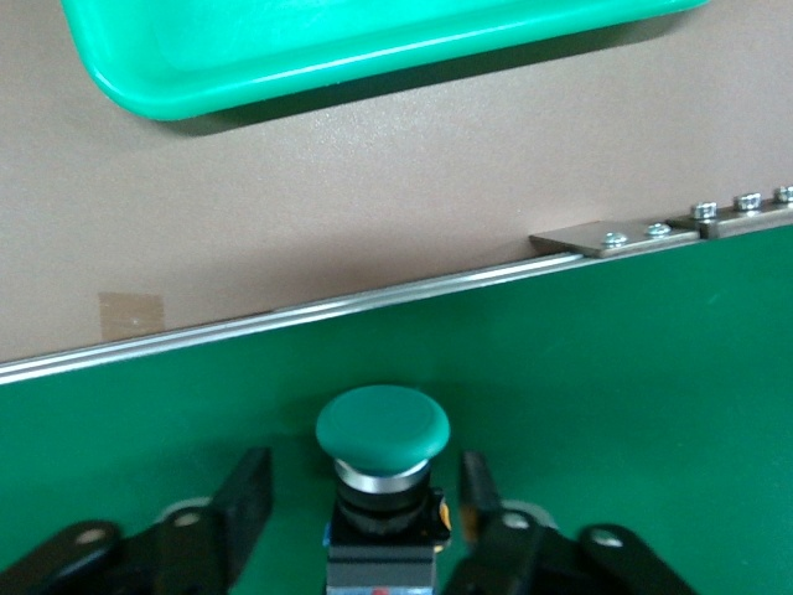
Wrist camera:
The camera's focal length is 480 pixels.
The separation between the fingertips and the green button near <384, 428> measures 0.038 m.
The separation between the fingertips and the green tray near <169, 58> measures 0.182 m.
